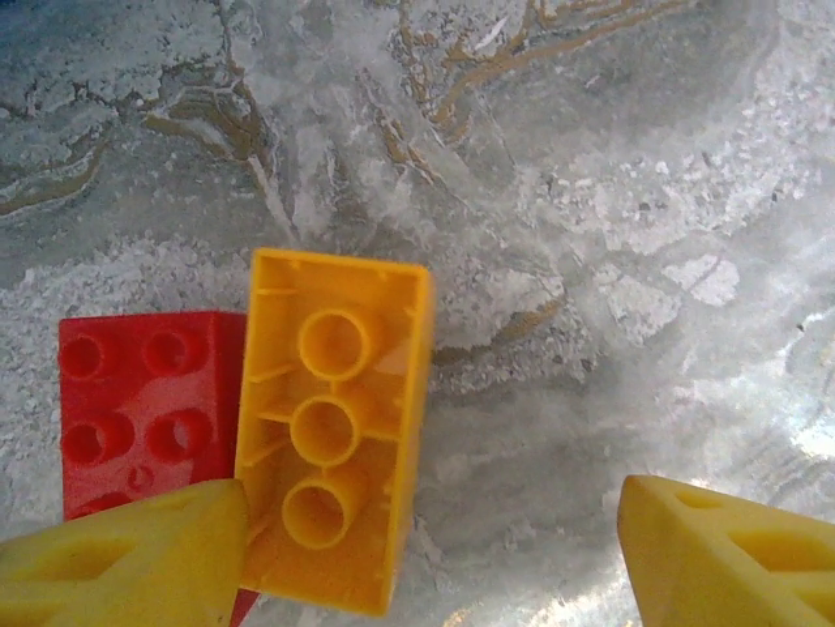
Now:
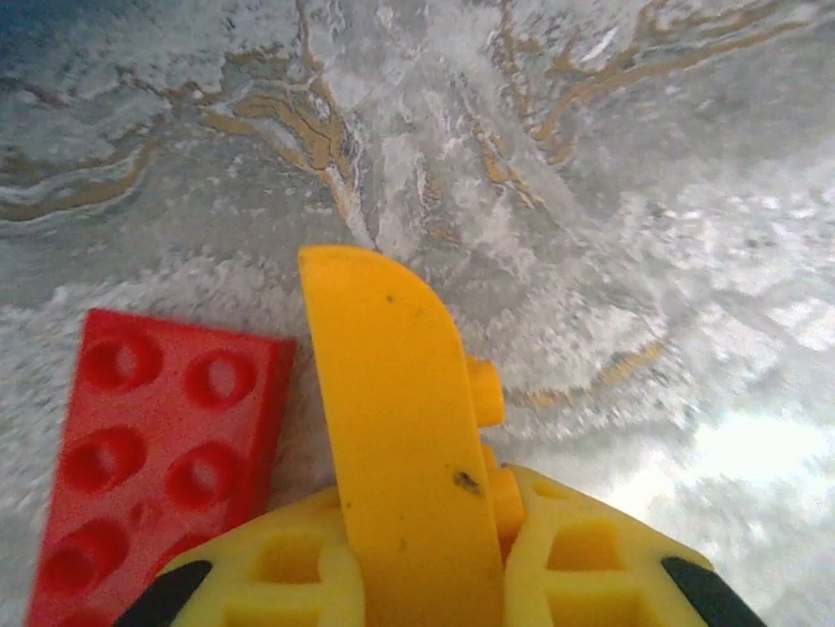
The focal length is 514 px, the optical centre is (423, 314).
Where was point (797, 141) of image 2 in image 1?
[685, 109]
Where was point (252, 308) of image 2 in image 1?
[187, 282]
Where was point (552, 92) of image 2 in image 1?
[447, 79]
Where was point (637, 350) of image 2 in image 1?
[535, 309]
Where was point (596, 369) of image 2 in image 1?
[497, 327]
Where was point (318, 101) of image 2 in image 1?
[241, 101]
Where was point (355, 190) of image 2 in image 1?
[273, 175]
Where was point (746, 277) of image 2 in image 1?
[640, 238]
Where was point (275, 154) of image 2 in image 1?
[205, 149]
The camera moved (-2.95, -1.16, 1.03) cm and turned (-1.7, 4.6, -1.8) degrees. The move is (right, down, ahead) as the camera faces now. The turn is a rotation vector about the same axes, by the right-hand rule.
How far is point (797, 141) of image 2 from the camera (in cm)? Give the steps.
Match in image 1: (685, 109)
Lens distortion: small
With the camera's turn undone = (685, 109) rotated by (1.7, -4.6, 1.8) degrees = (644, 107)
Disparity in x = 644 - 797 = -153 px
Pixels from centre = 644 - 423 = 221 px
Depth = (focal length × move right - pixels from centre × move ahead) / disparity = (514 × (-2.95) - 221 × 1.03) / (-153) = (-1516.3 - 227.63) / (-153) = -1743.93 / (-153) = 11.4 cm
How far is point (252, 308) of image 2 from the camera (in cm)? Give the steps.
Match in image 1: (187, 282)
Lens distortion: small
With the camera's turn undone = (187, 282) rotated by (1.7, -4.6, 1.8) degrees = (136, 257)
Disparity in x = 136 - 252 = -116 px
Pixels from centre = 136 - 423 = -287 px
Depth = (focal length × move right - pixels from centre × move ahead) / disparity = (514 × (-2.95) - (-287) × 1.03) / (-116) = (-1516.3 - (-295.61)) / (-116) = -1220.69 / (-116) = 10.5 cm
